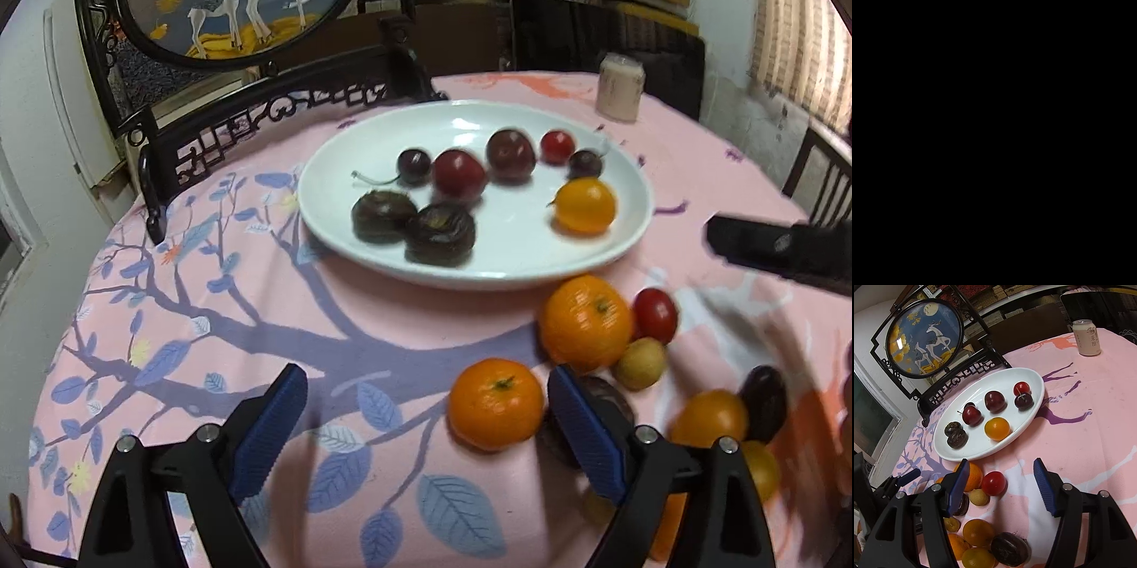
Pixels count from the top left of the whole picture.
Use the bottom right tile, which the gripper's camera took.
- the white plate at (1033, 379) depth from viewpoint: 24.7 centimeters
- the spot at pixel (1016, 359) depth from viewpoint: 41.8 centimeters
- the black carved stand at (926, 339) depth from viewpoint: 34.5 centimeters
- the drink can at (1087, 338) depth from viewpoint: 20.2 centimeters
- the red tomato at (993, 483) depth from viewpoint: 14.9 centimeters
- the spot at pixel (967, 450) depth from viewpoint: 23.2 centimeters
